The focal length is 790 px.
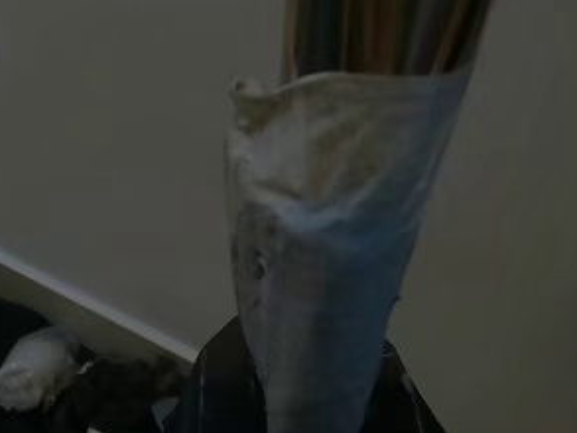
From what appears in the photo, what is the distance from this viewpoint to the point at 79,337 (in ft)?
2.994

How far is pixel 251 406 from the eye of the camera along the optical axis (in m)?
0.071

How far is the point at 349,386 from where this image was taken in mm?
64

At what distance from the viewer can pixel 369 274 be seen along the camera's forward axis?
6.1cm

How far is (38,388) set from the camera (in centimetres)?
82.0

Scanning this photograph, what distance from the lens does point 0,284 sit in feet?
3.102

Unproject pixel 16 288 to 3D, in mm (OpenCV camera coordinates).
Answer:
(-331, 88, 933)

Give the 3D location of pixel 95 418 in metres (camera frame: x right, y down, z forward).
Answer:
(-0.203, 0.213, 0.804)

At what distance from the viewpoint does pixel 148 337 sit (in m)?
0.854

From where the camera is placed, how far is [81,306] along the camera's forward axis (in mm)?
885

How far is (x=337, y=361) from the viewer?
0.205ft
